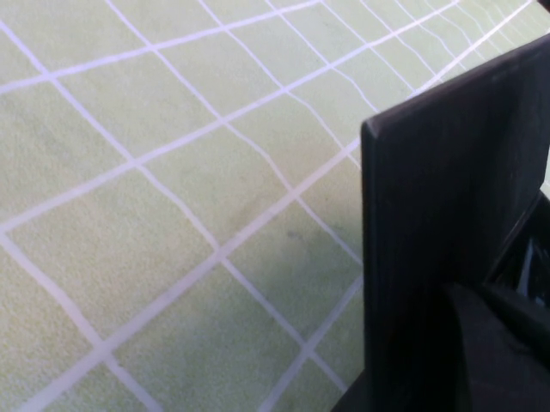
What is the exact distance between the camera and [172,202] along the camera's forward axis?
0.529ft

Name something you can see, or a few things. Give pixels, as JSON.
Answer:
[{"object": "black panel", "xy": [430, 215]}]

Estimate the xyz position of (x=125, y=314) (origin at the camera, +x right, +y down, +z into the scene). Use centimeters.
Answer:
(-3.8, 2.6, 13.3)

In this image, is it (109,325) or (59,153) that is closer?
(109,325)

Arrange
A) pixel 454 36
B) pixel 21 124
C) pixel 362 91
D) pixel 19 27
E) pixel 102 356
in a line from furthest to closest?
pixel 454 36 → pixel 362 91 → pixel 19 27 → pixel 21 124 → pixel 102 356

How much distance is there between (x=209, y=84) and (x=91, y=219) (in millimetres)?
86

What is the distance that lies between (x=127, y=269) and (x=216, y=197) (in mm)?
43

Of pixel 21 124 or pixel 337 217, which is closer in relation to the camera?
pixel 21 124

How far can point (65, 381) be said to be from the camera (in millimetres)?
117

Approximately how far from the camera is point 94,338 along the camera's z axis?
0.126m

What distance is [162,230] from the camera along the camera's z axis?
0.504ft

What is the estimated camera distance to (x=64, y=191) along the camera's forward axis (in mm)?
145

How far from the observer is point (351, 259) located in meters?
0.191

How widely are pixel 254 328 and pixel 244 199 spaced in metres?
0.047

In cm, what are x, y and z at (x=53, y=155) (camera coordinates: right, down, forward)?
(-6.3, -1.7, 15.0)

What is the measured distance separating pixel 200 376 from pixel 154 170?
6.7 centimetres

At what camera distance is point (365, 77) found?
0.915ft

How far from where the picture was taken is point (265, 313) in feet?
0.517
